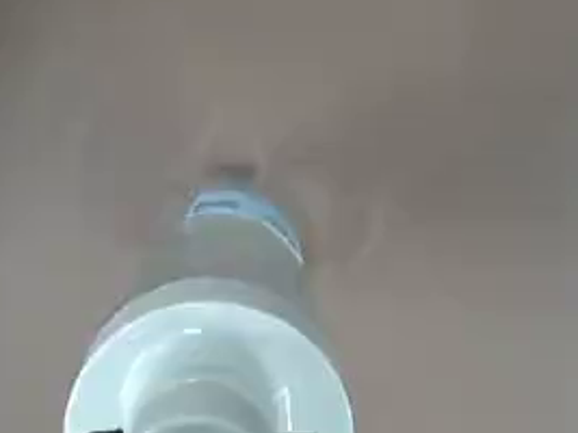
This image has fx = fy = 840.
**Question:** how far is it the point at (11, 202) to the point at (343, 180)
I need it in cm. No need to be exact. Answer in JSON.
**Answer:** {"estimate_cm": 16}

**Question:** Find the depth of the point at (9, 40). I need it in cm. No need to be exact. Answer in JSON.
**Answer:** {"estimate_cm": 38}

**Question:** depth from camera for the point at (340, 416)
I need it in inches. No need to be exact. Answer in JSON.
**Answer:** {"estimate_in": 7}

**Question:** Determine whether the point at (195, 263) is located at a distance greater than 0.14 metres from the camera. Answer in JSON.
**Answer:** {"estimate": true}

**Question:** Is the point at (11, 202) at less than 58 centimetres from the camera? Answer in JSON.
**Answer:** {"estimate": true}

